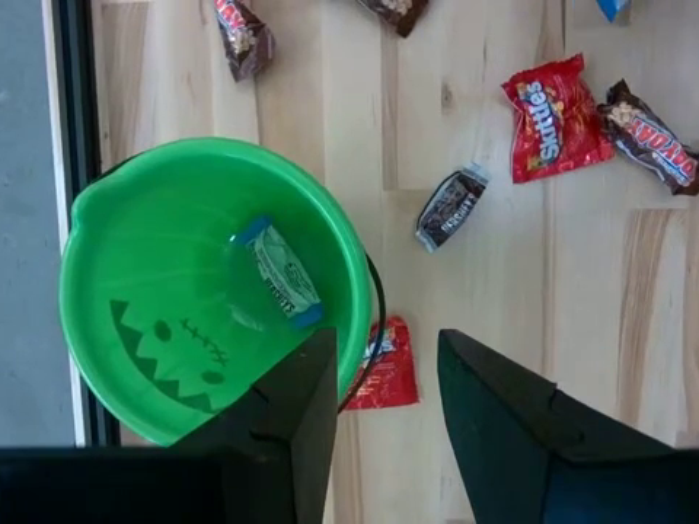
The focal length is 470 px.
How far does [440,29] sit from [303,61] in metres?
0.104

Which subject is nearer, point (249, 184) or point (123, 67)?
point (249, 184)

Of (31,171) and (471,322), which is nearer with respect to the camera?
(471,322)

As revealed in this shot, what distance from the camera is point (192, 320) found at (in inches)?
13.54

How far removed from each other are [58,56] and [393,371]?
0.354m

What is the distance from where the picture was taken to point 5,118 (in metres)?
1.268

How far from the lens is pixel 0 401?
1.352 metres

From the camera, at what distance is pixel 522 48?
340 mm

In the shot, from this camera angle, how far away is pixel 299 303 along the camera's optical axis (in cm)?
34.8

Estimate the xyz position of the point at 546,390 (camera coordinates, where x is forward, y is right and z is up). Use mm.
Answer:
(74, 31, -20)

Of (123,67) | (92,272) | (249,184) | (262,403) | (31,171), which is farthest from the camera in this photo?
(31,171)

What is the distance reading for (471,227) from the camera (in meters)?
0.356

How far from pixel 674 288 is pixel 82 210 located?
39.2 cm

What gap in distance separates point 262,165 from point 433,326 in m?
0.196

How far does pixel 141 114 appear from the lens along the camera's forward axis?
1.229 feet

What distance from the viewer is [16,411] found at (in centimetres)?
134.7

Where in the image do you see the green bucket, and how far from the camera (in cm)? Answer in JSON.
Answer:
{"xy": [133, 232], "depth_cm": 28.0}

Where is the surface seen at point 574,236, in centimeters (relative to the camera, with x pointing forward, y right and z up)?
(34.8, 16.6, 1.9)
